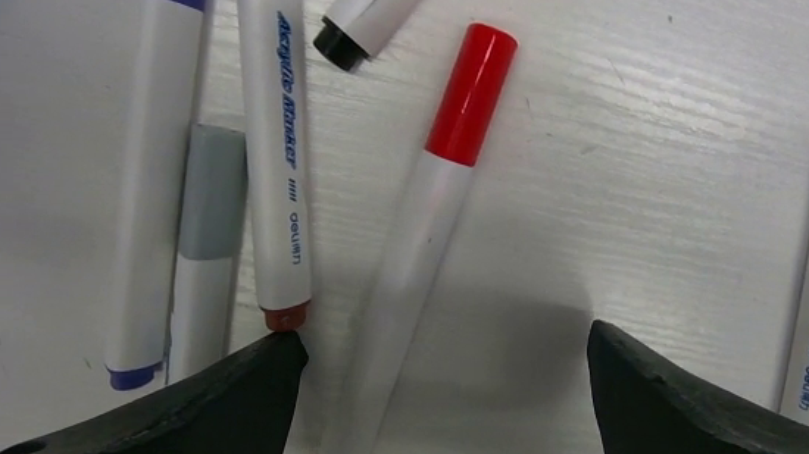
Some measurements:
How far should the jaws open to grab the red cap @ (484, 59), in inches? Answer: 0.5 in or so.
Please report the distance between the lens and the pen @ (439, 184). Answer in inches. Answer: The depth is 5.3 in.
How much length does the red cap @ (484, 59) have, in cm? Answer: My estimate is 2.9 cm.
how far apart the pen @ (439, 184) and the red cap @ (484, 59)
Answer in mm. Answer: Approximately 29 mm.
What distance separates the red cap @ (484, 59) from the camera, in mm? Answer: The depth is 126 mm.
